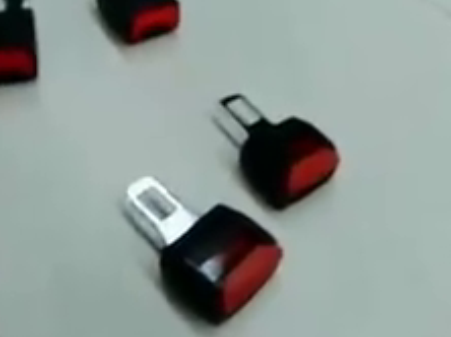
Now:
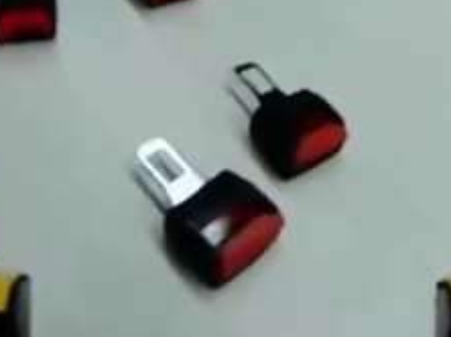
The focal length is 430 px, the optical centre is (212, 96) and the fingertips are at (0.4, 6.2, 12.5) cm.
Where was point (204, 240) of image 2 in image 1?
[203, 276]
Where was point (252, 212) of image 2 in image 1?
[249, 244]
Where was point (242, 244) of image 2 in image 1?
[242, 278]
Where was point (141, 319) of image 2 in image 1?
out of view
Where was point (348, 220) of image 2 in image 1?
[346, 245]
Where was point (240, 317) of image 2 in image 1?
out of view
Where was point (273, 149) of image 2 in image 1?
[264, 179]
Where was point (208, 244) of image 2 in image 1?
[207, 280]
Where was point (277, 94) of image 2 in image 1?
[264, 124]
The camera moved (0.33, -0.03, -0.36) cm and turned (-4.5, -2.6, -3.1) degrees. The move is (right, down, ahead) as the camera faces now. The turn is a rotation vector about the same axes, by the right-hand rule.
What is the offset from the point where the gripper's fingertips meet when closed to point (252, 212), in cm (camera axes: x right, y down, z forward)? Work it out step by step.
Match in image 1: (249, 244)
Lens distortion: small
Without the rotation = (249, 244) rotated by (4.5, 2.6, 3.1) degrees = (261, 210)
Parallax in x = 261 - 252 = 9 px, too small to triangulate
Estimated depth: about 20.7 cm
Right of the camera = (x - centre x) * depth / focal length = (252 - 212) * 20.7 / 430 = 1.9 cm
Down from the camera = (y - centre y) * depth / focal length = (212 - 96) * 20.7 / 430 = 5.6 cm
Offset = (right, down, depth) - fingertips = (1.9, 5.6, 20.7) - (0.4, 6.2, 12.5) = (1.5, -0.6, 8.2) cm
Would closing now pinch that exact spot? no
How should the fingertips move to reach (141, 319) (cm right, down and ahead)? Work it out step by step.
Match in image 1: out of view, so can't triangulate
Estimated depth: about 18.7 cm
Right of the camera: about -3.5 cm
Down from the camera: about 10.9 cm
Offset = (right, down, depth) - fingertips = (-3.5, 10.9, 18.7) - (0.4, 6.2, 12.5) = (-3.9, 4.7, 6.2) cm
Would closing now pinch that exact spot? no
